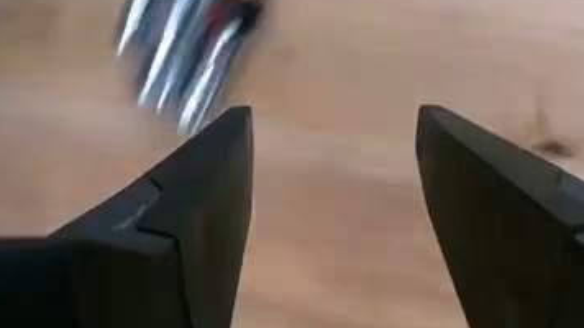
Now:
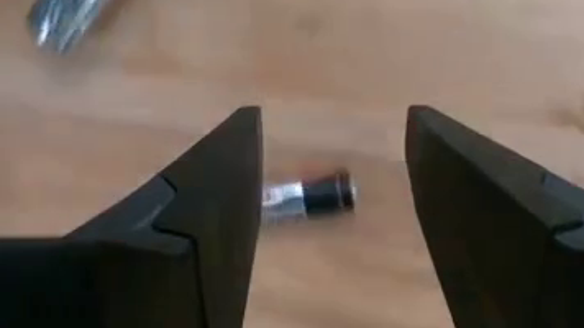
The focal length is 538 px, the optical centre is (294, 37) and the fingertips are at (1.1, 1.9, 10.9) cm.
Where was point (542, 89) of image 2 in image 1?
[492, 112]
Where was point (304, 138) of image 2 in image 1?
[293, 156]
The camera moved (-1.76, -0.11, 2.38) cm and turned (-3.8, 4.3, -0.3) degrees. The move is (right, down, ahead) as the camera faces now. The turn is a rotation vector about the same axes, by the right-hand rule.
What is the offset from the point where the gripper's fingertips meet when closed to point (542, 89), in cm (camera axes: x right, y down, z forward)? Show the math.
Same point in image 1: (492, 112)
Lens distortion: small
With the camera's turn undone = (492, 112) rotated by (3.8, -4.3, 0.3) degrees = (446, 75)
Shift in x = 446 - 542 = -96 px
Pixels from centre = 446 - 294 = 152 px
Depth = (focal length · move right - pixels from centre · move ahead) / shift = (538 · (-1.76) - 152 · 2.38) / (-96) = (-946.88 - 361.76) / (-96) = -1308.64 / (-96) = 13.6 cm
Right of the camera = (x - centre x) · depth / focal length = (542 - 294) · 13.6 / 538 = 6.3 cm
Down from the camera = (y - centre y) · depth / focal length = (89 - 37) · 13.6 / 538 = 1.3 cm
From the fingertips = (right, down, depth) - fingertips = (6.3, 1.3, 13.6) - (1.1, 1.9, 10.9) = (5.2, -0.6, 2.7) cm
Between the fingers? no
